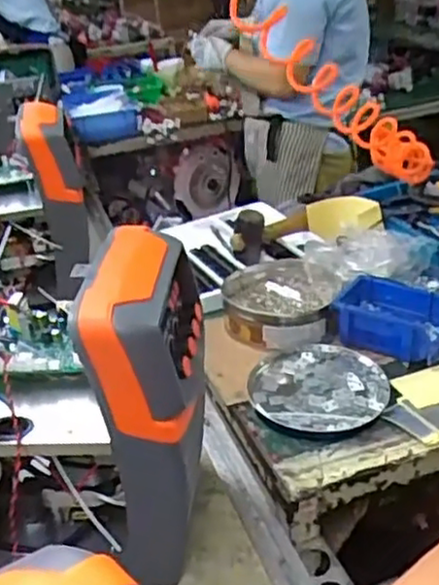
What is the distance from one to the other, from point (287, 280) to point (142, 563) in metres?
0.620

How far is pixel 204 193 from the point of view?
249.0 centimetres

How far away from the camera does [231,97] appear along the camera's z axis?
2349 millimetres

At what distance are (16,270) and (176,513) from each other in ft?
2.365

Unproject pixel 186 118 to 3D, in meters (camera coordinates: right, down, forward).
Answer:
(-0.106, -0.563, 2.275)

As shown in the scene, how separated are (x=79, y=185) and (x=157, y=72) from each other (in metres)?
1.444

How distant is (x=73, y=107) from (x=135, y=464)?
5.671 feet

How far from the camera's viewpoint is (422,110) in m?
2.731

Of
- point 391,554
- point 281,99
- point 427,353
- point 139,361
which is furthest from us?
point 281,99

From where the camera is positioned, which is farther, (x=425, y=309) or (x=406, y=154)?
(x=406, y=154)

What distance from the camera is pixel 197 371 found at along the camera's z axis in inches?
25.47

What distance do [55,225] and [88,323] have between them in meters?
0.691

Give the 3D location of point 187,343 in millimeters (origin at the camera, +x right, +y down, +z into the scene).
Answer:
(-30, 49, 655)

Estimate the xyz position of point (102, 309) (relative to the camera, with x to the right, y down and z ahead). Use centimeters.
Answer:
(-9.8, 1.4, 57.6)

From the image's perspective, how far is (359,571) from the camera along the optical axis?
3.699 ft

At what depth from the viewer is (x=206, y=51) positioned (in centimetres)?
179.8

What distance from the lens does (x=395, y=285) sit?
109.7 centimetres

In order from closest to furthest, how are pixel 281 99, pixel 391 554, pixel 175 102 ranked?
pixel 391 554
pixel 281 99
pixel 175 102

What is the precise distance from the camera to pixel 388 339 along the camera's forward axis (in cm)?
103.5

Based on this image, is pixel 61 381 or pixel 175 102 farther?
pixel 175 102

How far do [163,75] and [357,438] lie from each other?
196.6 centimetres

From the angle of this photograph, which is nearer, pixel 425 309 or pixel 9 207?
pixel 425 309

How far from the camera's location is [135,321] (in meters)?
0.572
